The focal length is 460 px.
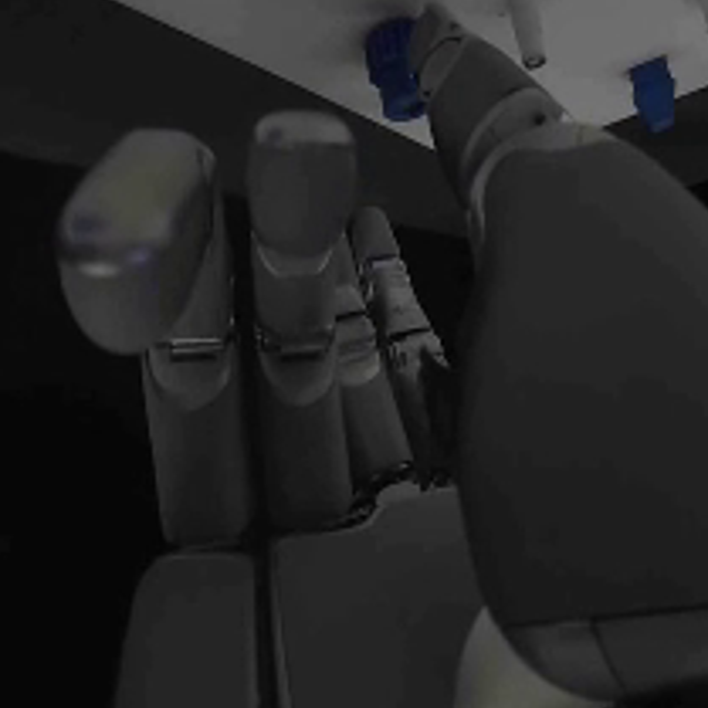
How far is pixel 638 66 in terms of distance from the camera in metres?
0.156

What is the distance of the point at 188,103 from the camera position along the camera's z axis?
0.146m

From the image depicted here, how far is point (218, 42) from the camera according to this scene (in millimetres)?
117

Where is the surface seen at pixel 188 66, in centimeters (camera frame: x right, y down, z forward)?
(-5.5, -6.5, 12.6)

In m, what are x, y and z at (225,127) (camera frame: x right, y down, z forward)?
(-0.052, -0.066, 0.166)

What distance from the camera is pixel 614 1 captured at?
11.4 centimetres

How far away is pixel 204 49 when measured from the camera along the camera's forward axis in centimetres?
12.0

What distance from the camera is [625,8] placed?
0.117 metres

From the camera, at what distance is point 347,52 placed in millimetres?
131

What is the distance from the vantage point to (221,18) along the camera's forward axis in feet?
0.355

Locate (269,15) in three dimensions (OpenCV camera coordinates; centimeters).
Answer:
(-2.7, -7.0, 11.0)

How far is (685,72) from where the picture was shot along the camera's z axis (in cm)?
16.7
